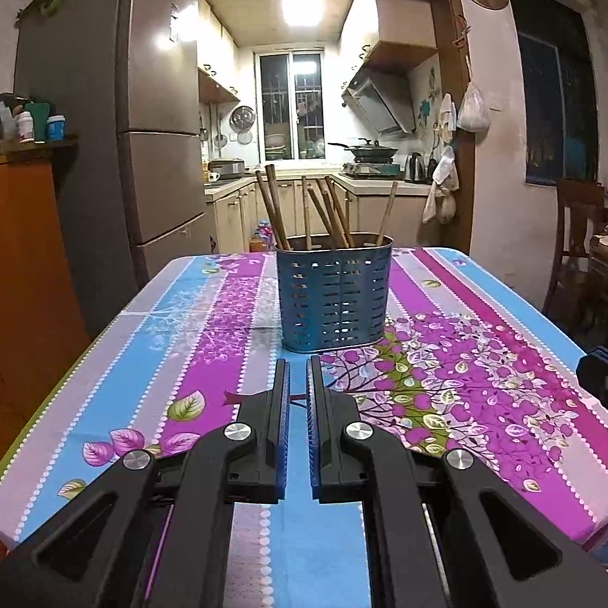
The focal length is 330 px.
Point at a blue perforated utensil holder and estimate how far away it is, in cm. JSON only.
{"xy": [333, 295], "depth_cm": 40.9}
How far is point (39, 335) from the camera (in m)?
0.726
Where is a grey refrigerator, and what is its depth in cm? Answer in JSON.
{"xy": [104, 52], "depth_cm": 71.1}
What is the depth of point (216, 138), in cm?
339.0
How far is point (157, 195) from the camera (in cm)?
99.6
